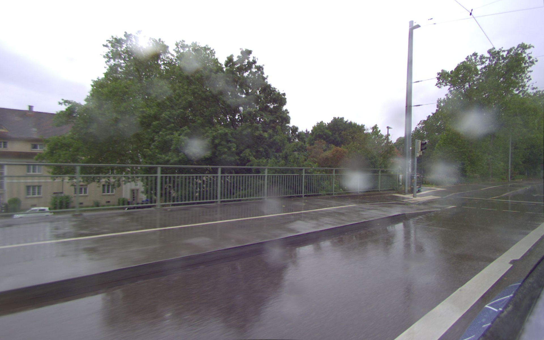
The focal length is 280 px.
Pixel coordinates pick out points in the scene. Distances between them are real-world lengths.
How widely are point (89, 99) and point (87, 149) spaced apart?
19.8ft

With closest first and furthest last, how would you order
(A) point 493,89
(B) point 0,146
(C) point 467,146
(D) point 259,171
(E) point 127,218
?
(E) point 127,218
(D) point 259,171
(A) point 493,89
(C) point 467,146
(B) point 0,146

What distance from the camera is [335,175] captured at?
13.9 m

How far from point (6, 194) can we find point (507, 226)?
54048 millimetres

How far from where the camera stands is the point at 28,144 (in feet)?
136

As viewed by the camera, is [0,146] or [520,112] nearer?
[520,112]

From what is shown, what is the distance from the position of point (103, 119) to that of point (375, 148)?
23.9 m

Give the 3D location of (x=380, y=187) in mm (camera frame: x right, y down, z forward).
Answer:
(6582, 1200, 16442)

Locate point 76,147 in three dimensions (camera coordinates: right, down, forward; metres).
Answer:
(-18.20, -1.80, 26.64)

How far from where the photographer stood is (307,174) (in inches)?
517

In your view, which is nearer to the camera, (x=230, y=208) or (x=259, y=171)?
(x=230, y=208)

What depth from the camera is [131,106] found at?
2328 cm

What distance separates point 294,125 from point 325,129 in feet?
105

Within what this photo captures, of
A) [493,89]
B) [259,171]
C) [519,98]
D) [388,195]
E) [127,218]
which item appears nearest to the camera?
[127,218]

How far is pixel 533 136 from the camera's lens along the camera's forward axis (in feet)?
87.1

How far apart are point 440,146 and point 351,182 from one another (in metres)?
18.9

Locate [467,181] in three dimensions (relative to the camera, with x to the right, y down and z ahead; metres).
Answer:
(19.28, 1.38, 27.24)

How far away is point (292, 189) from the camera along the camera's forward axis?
40.5 ft

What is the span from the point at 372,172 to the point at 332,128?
40.0 meters

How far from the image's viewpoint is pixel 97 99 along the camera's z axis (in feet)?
84.5

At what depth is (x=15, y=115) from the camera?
4319 centimetres

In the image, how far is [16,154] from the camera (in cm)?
4024

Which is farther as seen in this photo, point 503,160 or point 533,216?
point 503,160
